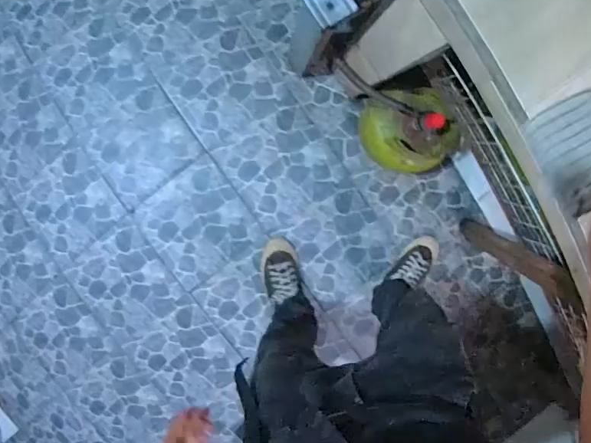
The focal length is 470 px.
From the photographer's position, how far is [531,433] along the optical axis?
1.593 meters

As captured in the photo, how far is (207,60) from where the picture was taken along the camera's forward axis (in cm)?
133.5

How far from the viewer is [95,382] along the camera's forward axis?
144.7 cm

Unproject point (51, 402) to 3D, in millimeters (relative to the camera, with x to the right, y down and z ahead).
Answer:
(-905, 623, 1454)

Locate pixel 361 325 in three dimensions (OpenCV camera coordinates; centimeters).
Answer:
(20.4, 32.6, 144.4)

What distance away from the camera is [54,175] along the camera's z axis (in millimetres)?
1325

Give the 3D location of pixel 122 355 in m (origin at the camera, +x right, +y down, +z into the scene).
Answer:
(-0.569, 0.418, 1.413)

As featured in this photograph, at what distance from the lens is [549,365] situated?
1.517 metres

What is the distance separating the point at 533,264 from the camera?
1.022 meters

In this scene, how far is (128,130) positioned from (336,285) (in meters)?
0.799

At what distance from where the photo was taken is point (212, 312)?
142.2 centimetres

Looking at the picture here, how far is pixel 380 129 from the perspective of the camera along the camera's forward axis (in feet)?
4.032

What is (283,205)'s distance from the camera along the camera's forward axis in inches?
55.16
